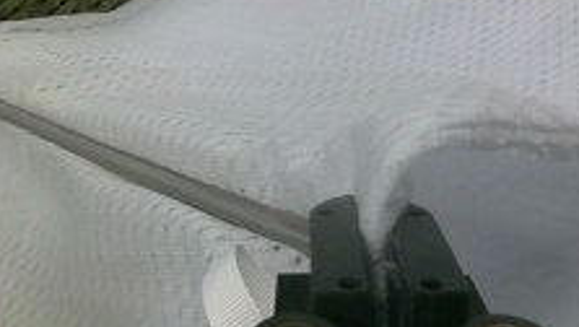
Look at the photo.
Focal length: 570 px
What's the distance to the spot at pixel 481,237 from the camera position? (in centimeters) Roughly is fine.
around 19 centimeters
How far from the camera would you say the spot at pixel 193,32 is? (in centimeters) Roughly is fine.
around 37 centimeters
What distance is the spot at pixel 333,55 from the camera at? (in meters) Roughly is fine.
around 0.30 meters
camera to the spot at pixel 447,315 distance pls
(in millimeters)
around 76 millimeters
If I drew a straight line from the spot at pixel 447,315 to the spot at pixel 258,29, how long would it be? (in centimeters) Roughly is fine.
around 29 centimeters
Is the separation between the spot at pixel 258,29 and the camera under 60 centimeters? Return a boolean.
true
